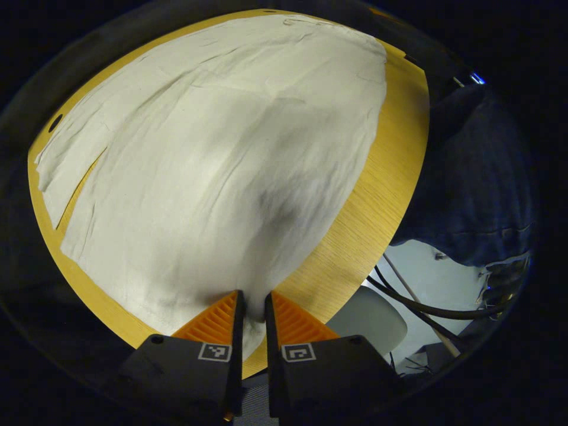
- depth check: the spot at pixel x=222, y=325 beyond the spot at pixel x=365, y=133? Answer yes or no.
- No
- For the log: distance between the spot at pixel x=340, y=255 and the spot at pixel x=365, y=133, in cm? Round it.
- Roughly 13 centimetres
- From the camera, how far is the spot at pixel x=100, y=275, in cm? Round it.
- Roughly 12 centimetres
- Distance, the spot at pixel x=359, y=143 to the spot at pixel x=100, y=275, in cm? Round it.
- Roughly 31 centimetres
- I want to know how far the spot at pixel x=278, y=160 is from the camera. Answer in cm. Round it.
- Roughly 15 centimetres
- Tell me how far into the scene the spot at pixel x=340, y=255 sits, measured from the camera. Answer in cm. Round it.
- Roughly 15 centimetres
